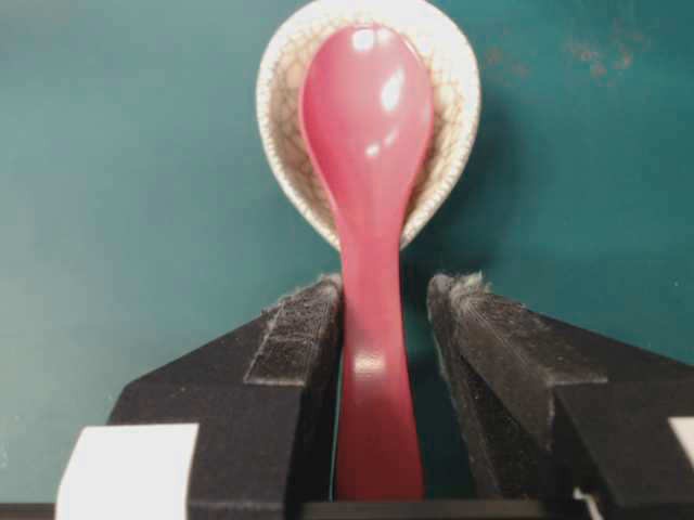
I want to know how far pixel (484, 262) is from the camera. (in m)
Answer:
0.200m
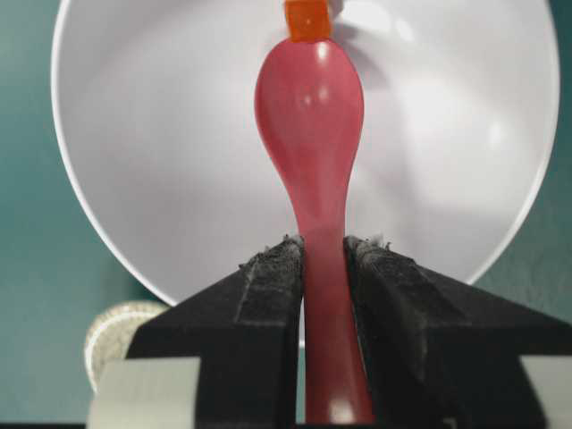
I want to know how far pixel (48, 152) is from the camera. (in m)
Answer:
0.261m
